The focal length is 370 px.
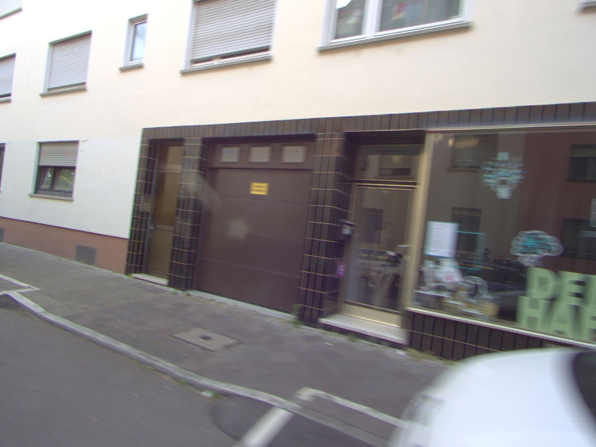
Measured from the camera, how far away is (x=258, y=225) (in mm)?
6555

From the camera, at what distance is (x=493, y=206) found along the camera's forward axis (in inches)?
199

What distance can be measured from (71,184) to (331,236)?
25.0 ft

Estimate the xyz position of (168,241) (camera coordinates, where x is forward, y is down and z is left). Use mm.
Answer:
(7727, 383, 2772)

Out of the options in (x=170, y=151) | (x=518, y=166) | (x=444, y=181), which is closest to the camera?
(x=518, y=166)

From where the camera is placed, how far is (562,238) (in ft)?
14.8

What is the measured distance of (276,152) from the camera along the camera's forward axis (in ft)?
21.1

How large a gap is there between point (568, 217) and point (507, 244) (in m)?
0.77

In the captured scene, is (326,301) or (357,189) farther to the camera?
(357,189)

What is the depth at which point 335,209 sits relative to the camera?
18.3ft

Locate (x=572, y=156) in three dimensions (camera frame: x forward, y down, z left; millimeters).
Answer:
(4608, -769, -3293)

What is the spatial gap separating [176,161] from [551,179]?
279 inches

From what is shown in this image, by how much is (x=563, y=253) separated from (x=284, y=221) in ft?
12.6

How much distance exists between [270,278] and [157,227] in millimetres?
3038

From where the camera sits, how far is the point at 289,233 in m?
6.25

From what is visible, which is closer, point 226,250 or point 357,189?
point 357,189

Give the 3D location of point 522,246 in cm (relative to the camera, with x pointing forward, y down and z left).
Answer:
(445, 26, -263)

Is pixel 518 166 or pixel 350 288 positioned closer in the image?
pixel 518 166

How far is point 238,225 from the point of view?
6784 mm

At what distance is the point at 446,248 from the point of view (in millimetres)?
4842

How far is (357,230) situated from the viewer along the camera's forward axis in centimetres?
678

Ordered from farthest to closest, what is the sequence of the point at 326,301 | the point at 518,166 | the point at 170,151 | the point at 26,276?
the point at 170,151, the point at 26,276, the point at 326,301, the point at 518,166

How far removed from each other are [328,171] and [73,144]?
24.2 feet
